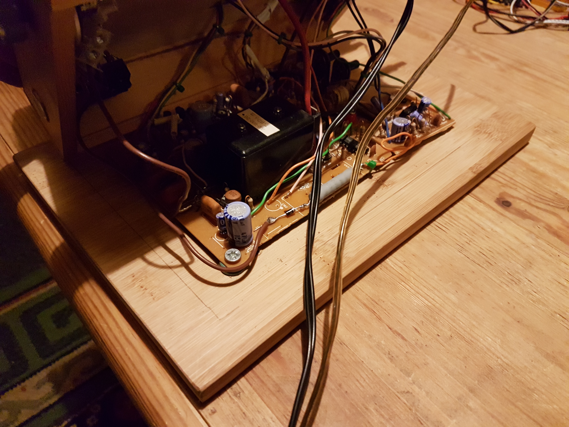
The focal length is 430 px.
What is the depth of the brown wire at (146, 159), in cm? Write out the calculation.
Opposite edges: (99, 100), (180, 209)
Physical size ≈ 6.3 cm
Size in the image = √((180 - 99)² + (209 - 100)²) = 136 px
Distance = focal length · physical size / size in the image = 430 · 6.3 / 136 = 19.9 cm
